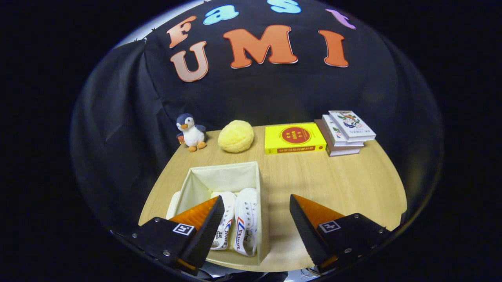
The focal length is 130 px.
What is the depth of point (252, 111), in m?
0.80
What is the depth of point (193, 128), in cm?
61.6
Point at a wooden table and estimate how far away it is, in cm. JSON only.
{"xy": [333, 183], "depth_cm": 36.3}
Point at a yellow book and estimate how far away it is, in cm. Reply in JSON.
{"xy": [294, 138], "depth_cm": 54.8}
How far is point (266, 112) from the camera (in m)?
0.79
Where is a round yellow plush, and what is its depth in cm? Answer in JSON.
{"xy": [236, 136], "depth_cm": 53.0}
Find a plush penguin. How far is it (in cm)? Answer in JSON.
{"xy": [191, 132], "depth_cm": 61.4}
